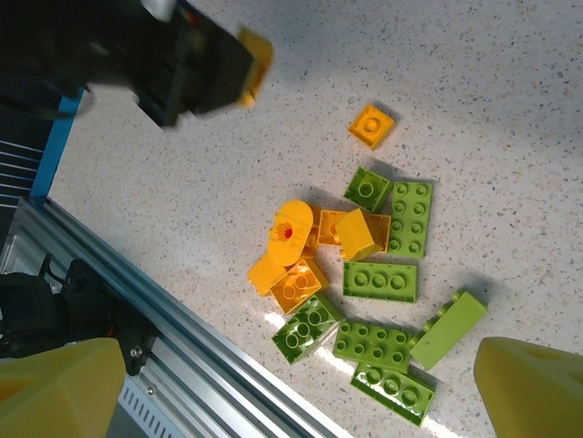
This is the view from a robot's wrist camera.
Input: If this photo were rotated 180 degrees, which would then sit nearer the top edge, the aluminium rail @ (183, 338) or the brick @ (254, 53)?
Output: the aluminium rail
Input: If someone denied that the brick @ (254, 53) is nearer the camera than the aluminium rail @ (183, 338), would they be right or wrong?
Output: wrong
